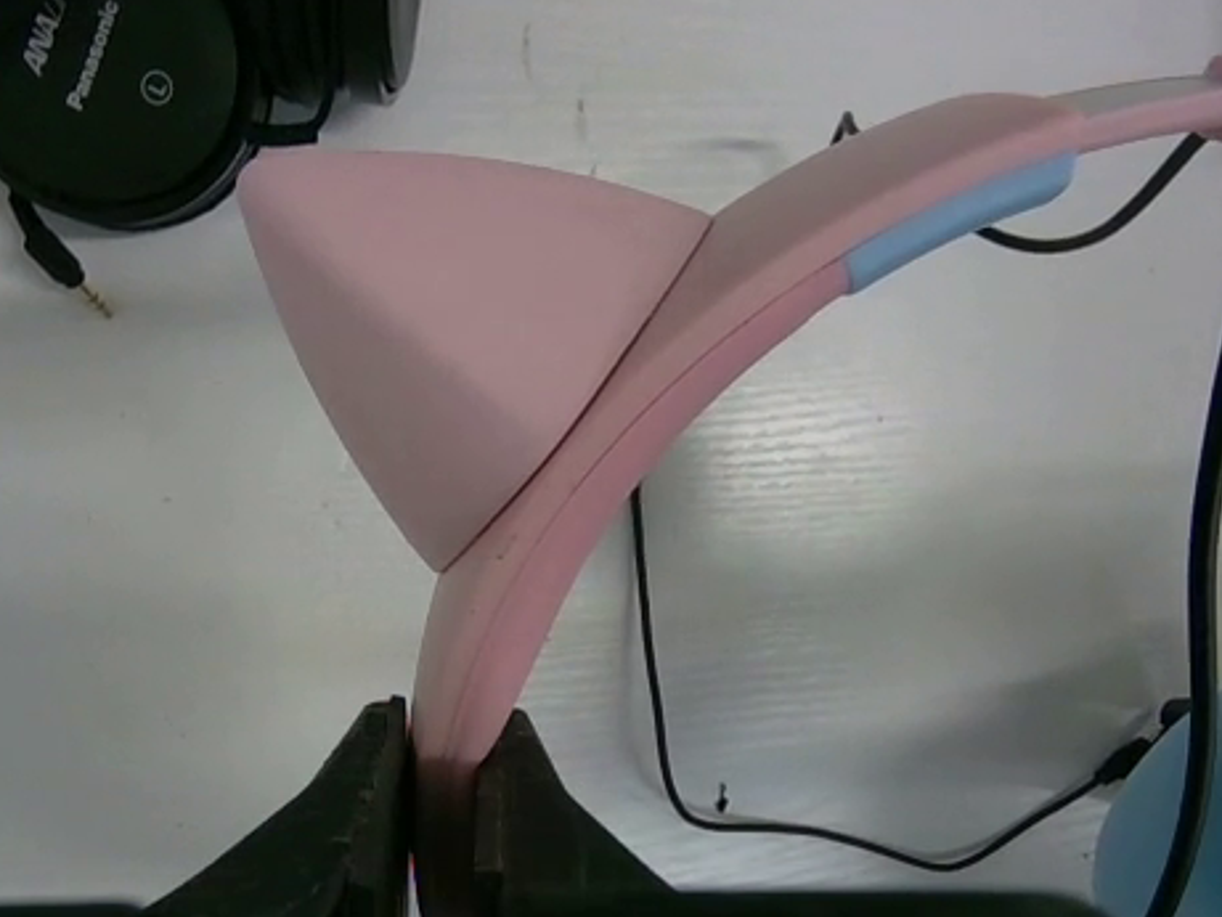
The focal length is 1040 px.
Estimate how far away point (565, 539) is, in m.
0.11
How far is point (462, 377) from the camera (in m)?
0.10
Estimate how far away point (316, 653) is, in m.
0.28
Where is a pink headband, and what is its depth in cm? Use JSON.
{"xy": [510, 332], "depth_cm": 10.5}
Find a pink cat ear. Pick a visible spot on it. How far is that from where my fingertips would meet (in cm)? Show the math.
Where the fingertips would meet: at (453, 730), depth: about 14.9 cm
Pink cat ear: at (465, 295), depth: about 10.6 cm
Ahead = object depth - fingertip depth = 10.6 - 14.9 = -4.3 cm
Right of the fingertips: about 0.3 cm
Down from the fingertips: about -5.0 cm
Distance = sqrt(ahead^2 + right^2 + down^2) = sqrt((-4.3)^2 + 0.3^2 + (-5.0)^2) = 6.6 cm
